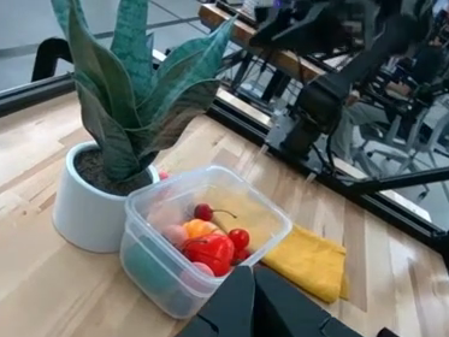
**Relative to the TCP, is the white pot at column 90, row 217 off to the right? (Y/N)**
N

**Could you estimate how far the red fruit at column 240, row 237 is from the fingertips of the gripper? Give it in millimetres. No need to be exact.**
347 mm

